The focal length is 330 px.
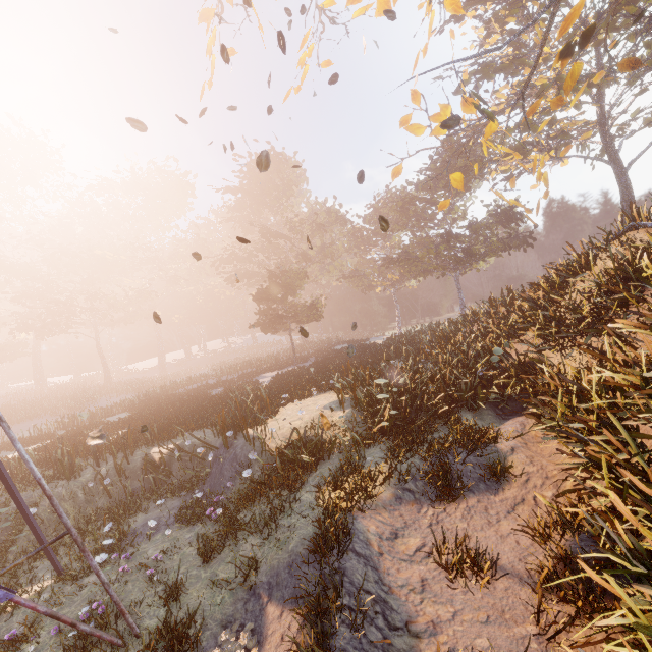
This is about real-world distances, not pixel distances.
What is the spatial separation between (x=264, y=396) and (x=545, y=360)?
11.1 metres

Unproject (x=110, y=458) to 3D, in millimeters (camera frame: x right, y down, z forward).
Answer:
(-8406, 5187, 12719)

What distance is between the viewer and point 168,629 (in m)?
5.10

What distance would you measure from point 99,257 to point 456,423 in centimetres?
5304

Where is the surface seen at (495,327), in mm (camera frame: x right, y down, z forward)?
(7175, 65, 13789)

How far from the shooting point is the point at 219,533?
7.38 metres

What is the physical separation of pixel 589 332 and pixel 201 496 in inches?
485

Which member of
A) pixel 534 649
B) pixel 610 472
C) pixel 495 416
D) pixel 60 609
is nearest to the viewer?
pixel 534 649

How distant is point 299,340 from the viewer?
68.8 meters

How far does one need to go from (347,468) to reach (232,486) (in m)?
3.25

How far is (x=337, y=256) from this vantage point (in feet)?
155

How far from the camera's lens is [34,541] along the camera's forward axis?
9.19m

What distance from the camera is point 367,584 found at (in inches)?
201

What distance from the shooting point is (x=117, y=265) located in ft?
153

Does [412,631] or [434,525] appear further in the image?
[434,525]

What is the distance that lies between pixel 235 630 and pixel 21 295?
169 feet

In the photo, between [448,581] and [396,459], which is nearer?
[448,581]

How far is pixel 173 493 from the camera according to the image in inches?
418

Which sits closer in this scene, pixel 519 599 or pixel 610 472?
pixel 519 599

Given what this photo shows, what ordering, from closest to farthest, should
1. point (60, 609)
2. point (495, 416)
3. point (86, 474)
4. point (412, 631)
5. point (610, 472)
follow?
1. point (412, 631)
2. point (610, 472)
3. point (60, 609)
4. point (495, 416)
5. point (86, 474)

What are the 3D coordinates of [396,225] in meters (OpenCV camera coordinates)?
(8.20, -11.62, 37.75)

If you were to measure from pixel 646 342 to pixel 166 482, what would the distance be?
41.9ft

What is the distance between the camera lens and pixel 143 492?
11.0 meters
